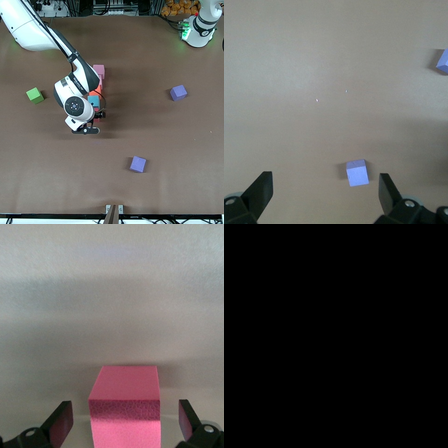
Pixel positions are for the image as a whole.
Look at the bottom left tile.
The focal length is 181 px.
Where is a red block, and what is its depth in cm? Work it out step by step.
Pixel: (124, 404)
Opposite edges: (89, 407), (159, 407)
Span in the image = 159 - 89 = 70 px
True span: about 5.5 cm
Distance = focal length * true span / span in the image = 181 * 5.5 / 70 = 14.2 cm
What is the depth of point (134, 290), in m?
0.17
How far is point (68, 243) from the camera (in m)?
0.16
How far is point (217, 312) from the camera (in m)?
0.17
